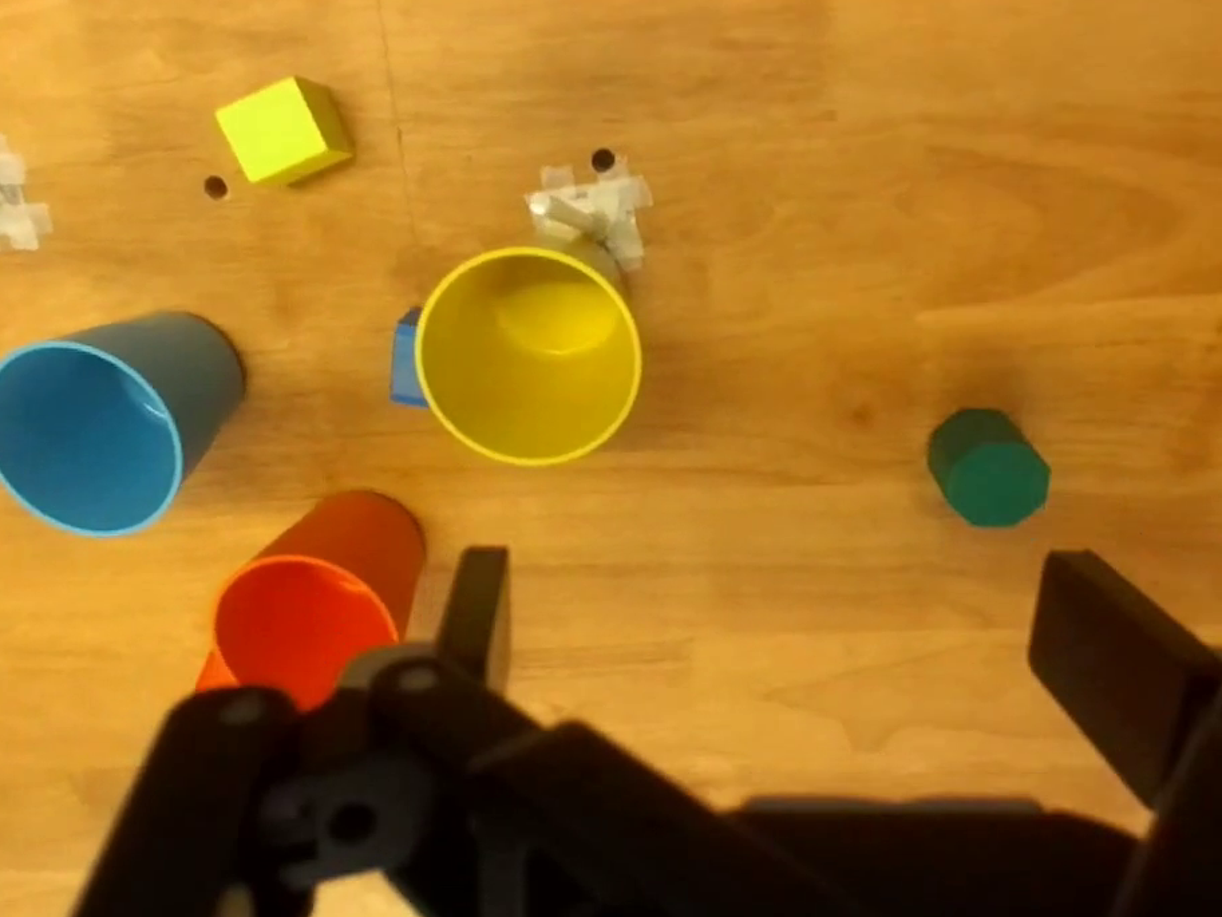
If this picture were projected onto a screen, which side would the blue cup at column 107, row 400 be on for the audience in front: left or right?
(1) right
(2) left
2

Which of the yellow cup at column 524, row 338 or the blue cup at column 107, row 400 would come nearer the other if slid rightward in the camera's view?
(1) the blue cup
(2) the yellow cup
1

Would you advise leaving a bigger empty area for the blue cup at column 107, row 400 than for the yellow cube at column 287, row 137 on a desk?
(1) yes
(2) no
1

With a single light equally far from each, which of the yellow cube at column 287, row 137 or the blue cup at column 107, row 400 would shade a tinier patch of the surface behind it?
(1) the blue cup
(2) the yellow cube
2

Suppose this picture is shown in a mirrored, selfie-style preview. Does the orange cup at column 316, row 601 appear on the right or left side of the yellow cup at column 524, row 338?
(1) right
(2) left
1

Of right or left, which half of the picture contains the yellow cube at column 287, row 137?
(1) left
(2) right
1

